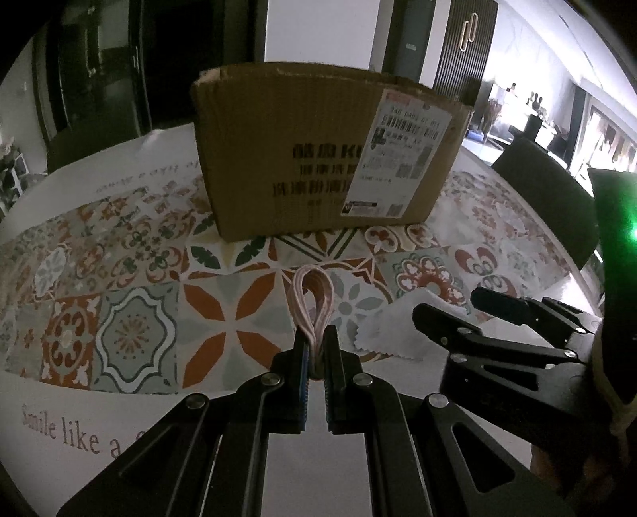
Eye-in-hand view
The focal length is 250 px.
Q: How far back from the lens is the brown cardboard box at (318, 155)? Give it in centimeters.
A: approx. 17.4 centimeters
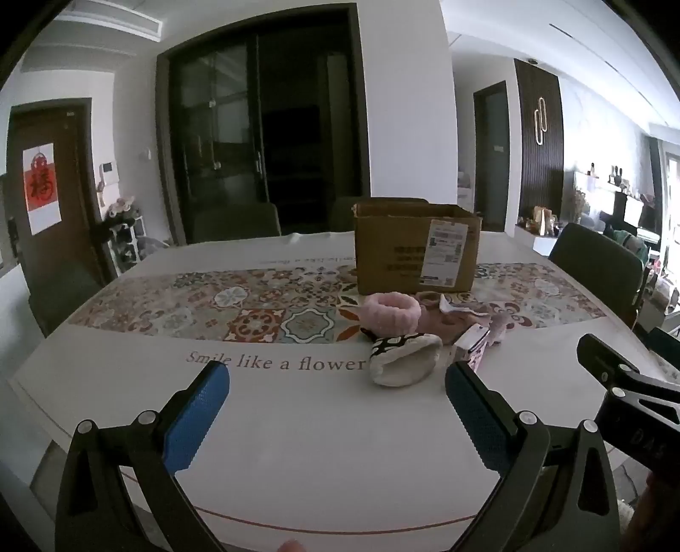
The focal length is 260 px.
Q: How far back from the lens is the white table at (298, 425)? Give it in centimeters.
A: approx. 26.0 centimeters
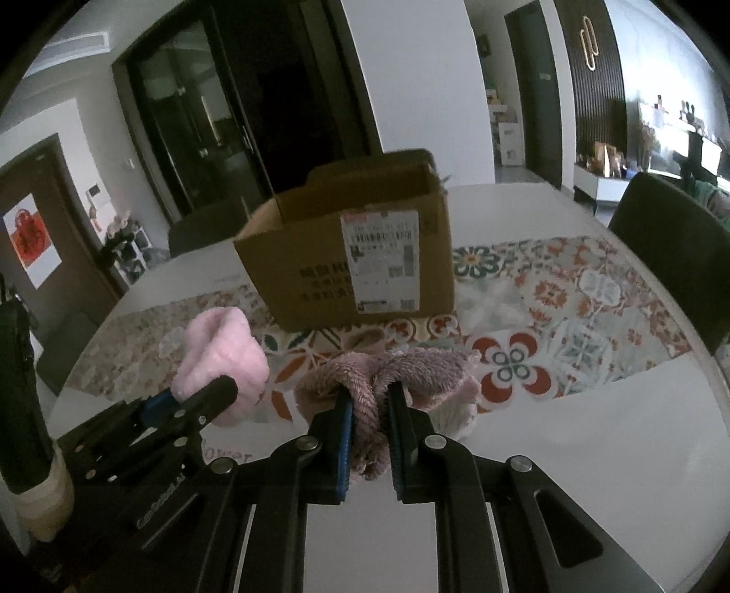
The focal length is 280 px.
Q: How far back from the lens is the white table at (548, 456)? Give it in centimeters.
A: approx. 18.4 centimeters
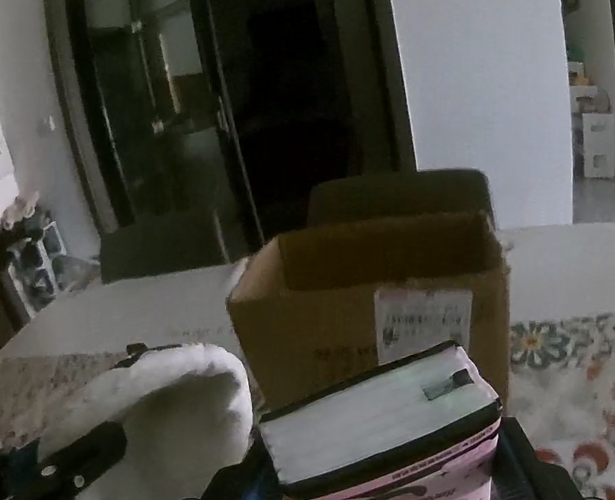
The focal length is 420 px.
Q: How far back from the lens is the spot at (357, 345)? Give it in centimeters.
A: approx. 33.8 centimeters
